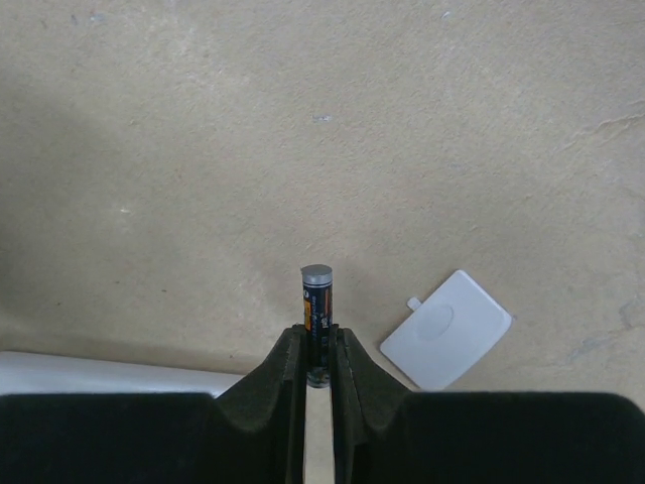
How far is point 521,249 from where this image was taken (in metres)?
0.18

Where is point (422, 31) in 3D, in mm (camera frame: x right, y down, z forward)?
(37, -78, 163)

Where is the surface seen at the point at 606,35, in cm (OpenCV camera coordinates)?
(10.7, -7.8, 16.3)

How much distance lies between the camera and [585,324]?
0.19 meters

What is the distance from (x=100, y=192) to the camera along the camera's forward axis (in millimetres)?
174

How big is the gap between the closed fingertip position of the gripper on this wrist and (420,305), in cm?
5.5

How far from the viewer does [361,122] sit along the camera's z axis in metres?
0.17

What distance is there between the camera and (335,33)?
16.3 centimetres

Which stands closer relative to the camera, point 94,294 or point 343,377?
point 343,377

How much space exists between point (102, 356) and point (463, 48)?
195mm

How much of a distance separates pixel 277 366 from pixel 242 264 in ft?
0.29

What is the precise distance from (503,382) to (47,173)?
21.1 centimetres

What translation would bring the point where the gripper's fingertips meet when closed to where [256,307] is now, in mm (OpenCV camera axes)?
(-27, -1, 38)

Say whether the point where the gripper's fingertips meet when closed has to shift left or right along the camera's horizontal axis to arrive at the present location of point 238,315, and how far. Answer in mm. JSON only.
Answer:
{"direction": "left", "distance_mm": 35}

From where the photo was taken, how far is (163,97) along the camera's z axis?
0.17m

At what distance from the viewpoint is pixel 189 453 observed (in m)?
0.03

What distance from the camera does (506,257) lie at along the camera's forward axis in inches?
7.15

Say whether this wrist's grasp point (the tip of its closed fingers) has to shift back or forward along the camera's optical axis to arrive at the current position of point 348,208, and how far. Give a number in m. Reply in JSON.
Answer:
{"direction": "forward", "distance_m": 0.029}

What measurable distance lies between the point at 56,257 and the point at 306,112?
0.389 feet

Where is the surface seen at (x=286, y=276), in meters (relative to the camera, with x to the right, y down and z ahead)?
(-0.015, 0.015, 0.183)

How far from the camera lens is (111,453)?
0.03m

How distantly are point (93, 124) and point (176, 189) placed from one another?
3.9 cm

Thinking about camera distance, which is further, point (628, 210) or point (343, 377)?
point (628, 210)

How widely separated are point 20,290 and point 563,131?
232 millimetres

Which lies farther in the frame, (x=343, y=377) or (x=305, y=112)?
(x=305, y=112)
